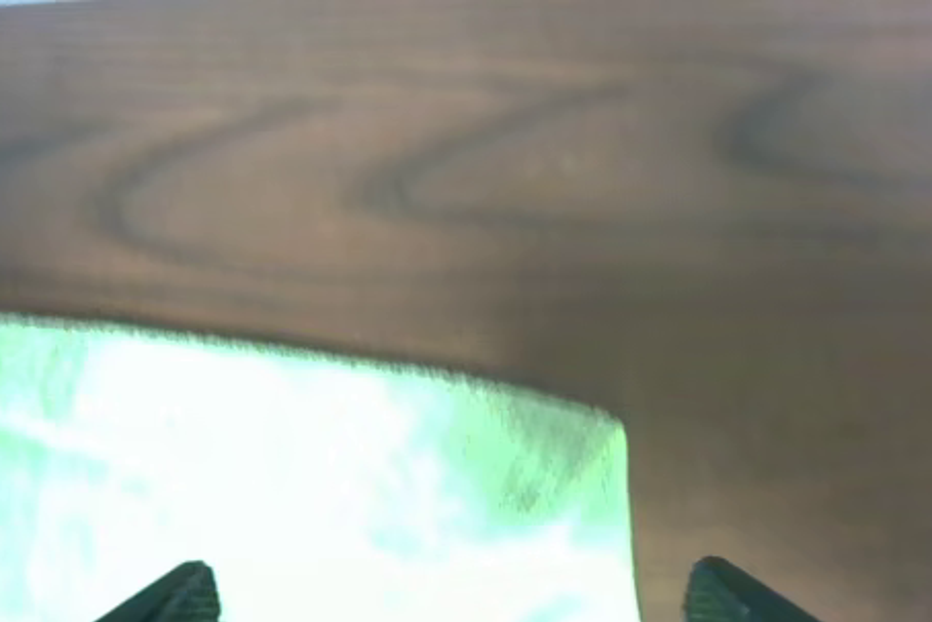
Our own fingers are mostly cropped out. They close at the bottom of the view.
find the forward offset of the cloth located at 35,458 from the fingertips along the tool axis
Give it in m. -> 0.122 meters
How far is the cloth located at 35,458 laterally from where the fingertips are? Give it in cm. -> left 14.1 centimeters
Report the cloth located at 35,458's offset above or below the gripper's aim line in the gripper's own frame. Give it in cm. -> down 5.3 centimeters
